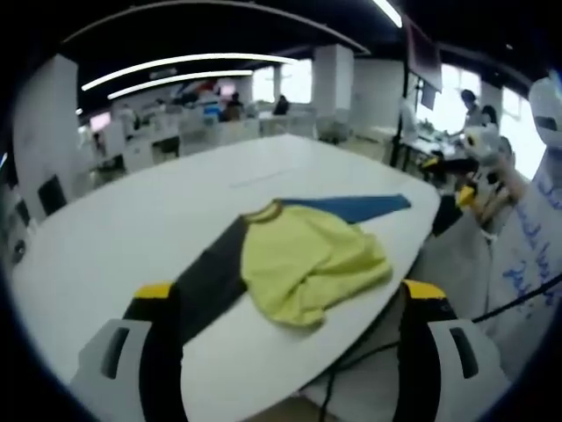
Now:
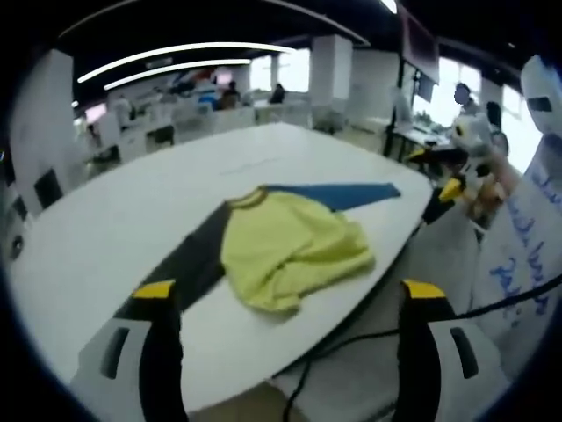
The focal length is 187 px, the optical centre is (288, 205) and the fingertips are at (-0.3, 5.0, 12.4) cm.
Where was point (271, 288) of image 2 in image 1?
[298, 303]
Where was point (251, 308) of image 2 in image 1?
[276, 323]
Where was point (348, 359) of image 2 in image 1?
[371, 369]
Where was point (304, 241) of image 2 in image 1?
[324, 254]
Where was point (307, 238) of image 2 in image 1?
[327, 251]
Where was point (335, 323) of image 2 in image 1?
[358, 334]
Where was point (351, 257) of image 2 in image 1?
[369, 268]
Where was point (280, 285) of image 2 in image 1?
[305, 299]
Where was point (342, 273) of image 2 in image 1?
[363, 285]
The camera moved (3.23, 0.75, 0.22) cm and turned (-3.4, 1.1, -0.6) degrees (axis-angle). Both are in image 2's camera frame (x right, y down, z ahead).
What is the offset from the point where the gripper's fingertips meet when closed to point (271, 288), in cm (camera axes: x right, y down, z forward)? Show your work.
Match in image 1: (298, 303)
Lens distortion: too large to triangulate
Depth ≈ 27.4 cm
Right of the camera ≈ -2.6 cm
Down from the camera ≈ 13.1 cm
Offset = (right, down, depth) − fingertips = (-2.6, 13.1, 27.4) − (-0.3, 5.0, 12.4) = (-2.3, 8.1, 15.0) cm
If I closed now, would that point be between the fingertips? no
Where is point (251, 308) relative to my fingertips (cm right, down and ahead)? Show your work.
Match in image 1: (276, 323)
Lens distortion: too large to triangulate
Depth ≈ 26.3 cm
Right of the camera ≈ -5.9 cm
Down from the camera ≈ 16.3 cm
Offset = (right, down, depth) − fingertips = (-5.9, 16.3, 26.3) − (-0.3, 5.0, 12.4) = (-5.6, 11.3, 13.9) cm
If I closed now, would that point be between the fingertips? no
